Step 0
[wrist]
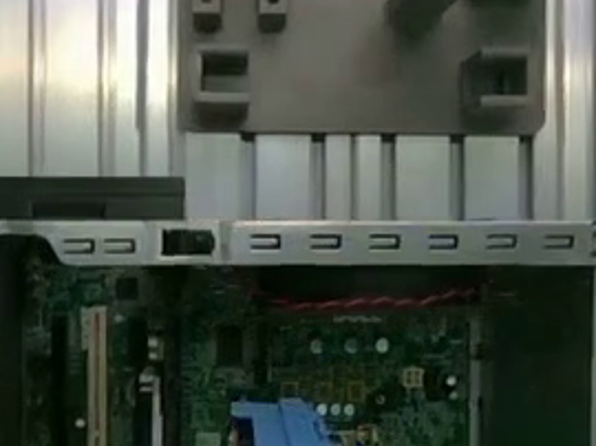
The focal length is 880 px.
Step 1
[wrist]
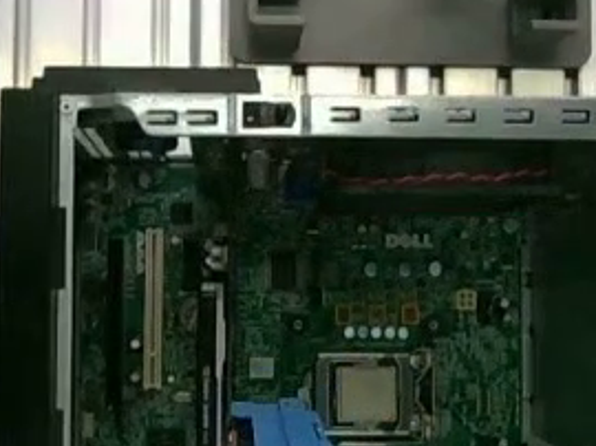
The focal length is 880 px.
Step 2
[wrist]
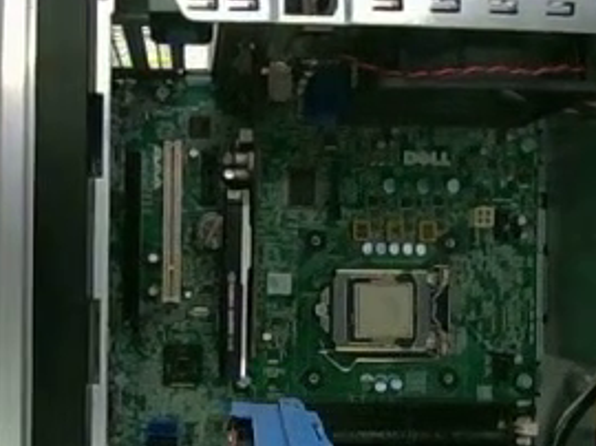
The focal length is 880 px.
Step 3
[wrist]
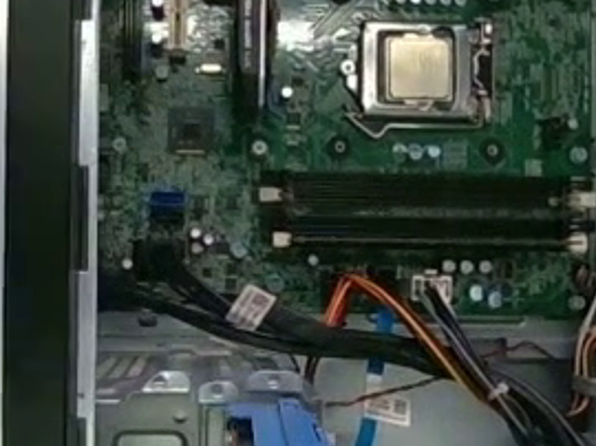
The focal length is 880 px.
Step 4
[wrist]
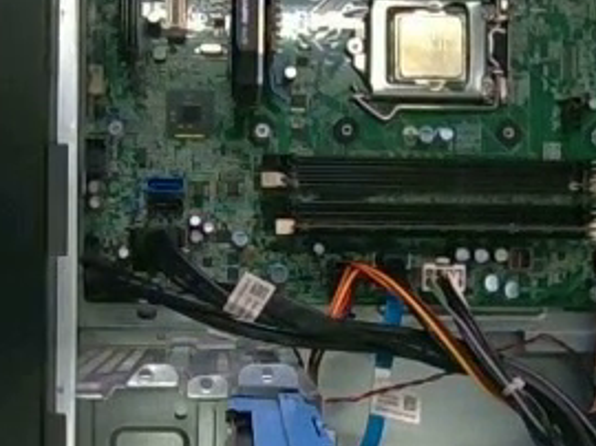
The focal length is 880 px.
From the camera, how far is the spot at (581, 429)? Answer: Looks like 34.1cm.
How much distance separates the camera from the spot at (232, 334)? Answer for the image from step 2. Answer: Somewhere near 40.6cm.
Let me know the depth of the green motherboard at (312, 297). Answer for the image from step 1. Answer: Roughly 48.3cm from the viewpoint.
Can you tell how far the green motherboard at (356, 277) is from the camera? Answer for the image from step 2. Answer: It's 48.2cm away.
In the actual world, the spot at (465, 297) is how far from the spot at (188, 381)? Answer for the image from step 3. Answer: That's roughly 18.6cm.
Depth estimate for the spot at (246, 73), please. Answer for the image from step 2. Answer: 46.3cm, roughly.
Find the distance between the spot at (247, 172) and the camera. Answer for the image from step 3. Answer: Its depth is about 42.1cm.
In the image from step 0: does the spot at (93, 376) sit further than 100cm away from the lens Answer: no
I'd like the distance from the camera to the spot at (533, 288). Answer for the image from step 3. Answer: That's 43.6cm.
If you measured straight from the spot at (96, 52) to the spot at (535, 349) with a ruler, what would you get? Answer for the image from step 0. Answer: Approximately 28.6cm.
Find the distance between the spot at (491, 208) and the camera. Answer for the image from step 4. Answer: That's 40.7cm.
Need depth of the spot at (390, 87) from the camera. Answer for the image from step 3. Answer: The spot at (390, 87) sits about 42.7cm away.
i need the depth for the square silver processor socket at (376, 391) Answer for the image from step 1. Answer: Depth: 47.9cm.
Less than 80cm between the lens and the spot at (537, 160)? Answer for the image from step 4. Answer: yes
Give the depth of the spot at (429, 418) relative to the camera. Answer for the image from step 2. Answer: Depth: 48.3cm.
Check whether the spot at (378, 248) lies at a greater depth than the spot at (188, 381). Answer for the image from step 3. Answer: yes
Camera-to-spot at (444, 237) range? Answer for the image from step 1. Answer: 49.4cm, roughly.
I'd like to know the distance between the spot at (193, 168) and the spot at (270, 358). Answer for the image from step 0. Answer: About 11.5cm apart.
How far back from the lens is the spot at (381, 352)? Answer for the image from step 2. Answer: It's roughly 48.3cm from the lens.
